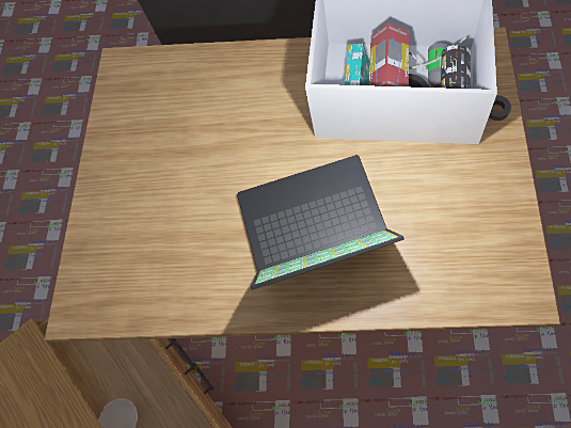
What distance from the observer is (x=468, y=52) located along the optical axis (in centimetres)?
126.4

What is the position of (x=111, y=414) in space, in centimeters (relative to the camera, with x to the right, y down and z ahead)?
(-49.0, 56.8, 167.6)

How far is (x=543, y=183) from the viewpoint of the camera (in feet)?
7.212

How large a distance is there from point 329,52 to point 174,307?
75.2 centimetres

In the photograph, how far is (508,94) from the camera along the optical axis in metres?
1.333

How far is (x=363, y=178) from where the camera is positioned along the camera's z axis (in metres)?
1.294

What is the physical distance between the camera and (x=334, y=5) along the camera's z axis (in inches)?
52.15

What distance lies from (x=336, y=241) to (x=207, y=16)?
105.4 cm

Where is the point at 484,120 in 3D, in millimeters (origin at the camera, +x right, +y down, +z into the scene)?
(443, -209, 1192)

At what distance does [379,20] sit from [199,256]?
726mm

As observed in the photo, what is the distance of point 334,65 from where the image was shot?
1433 millimetres

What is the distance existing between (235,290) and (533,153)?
1.587 meters

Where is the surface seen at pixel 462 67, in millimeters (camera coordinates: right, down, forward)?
(414, -341, 1244)

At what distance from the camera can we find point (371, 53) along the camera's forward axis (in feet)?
4.285

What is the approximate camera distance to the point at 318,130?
1.329 m

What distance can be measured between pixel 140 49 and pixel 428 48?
30.86 inches

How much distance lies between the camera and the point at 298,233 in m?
1.268
